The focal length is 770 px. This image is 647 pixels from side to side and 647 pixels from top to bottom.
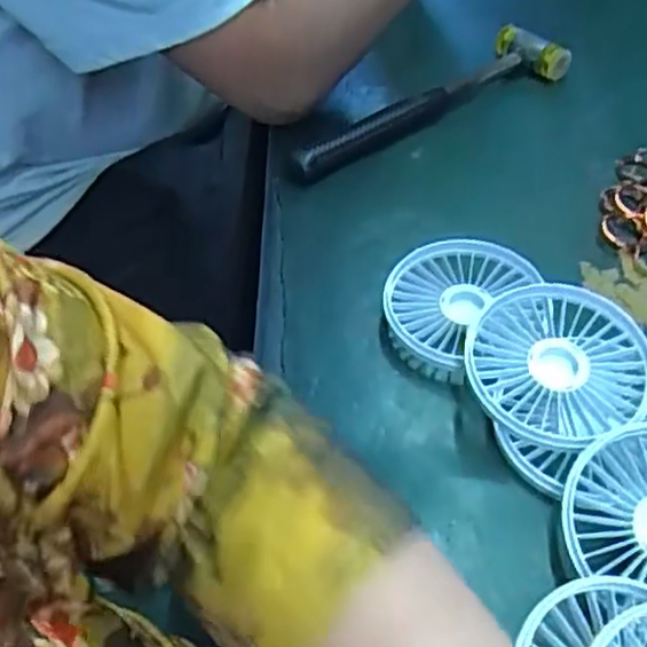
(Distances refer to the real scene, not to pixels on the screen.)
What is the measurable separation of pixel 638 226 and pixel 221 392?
0.321 meters

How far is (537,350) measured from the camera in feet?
1.239

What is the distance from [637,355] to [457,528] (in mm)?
127

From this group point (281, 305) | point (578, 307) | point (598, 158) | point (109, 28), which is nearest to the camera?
point (578, 307)

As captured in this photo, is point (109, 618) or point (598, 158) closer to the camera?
point (109, 618)

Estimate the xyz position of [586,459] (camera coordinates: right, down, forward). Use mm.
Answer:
(115, 60, 338)

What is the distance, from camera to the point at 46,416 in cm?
21.7

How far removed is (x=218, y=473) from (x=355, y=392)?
0.147 meters

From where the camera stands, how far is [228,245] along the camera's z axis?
698mm

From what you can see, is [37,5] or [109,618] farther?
[37,5]

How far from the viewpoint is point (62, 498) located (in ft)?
0.754

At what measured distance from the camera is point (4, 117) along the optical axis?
0.574m

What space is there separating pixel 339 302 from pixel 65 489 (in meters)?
0.230

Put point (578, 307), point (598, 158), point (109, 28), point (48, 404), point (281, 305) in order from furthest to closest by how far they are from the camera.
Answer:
point (598, 158) > point (109, 28) > point (281, 305) > point (578, 307) > point (48, 404)

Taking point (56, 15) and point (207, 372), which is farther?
point (56, 15)

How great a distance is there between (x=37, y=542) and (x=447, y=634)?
122 mm

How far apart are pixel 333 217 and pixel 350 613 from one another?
303mm

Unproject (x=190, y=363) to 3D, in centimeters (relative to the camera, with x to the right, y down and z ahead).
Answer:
(-4.3, 1.3, 25.3)

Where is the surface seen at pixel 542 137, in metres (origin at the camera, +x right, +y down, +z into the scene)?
(0.161, -0.137, 0.567)

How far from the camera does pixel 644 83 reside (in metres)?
0.594

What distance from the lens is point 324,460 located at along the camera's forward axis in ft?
0.871

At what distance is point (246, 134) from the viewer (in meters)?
0.627

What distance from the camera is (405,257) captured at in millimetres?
441
